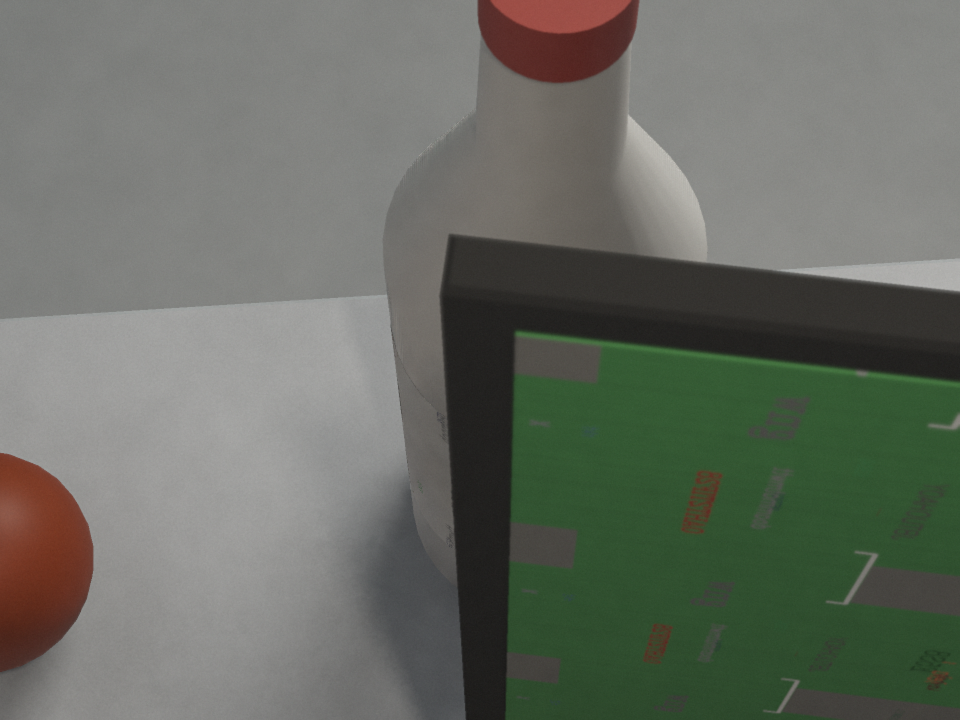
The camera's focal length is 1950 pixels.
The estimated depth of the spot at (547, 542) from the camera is 31 centimetres.
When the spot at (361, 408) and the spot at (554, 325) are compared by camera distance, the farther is the spot at (361, 408).
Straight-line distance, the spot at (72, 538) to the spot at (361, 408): 11 centimetres.
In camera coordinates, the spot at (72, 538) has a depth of 57 centimetres.
